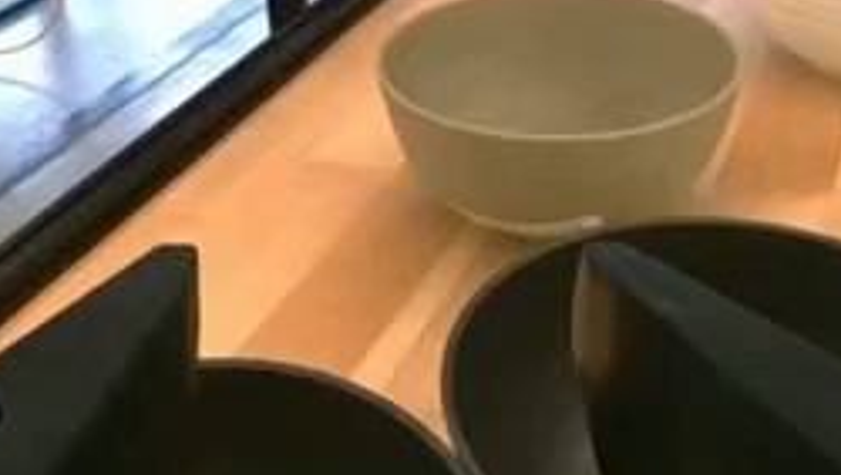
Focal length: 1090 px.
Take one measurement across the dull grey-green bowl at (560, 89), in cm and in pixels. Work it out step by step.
Real size ~ 13.0 cm
Opposite edges: (388, 111), (731, 111)
Apparent size = 731 - 388 = 343 px
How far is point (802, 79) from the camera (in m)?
0.57
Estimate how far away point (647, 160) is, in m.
0.41
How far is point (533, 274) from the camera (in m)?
0.34
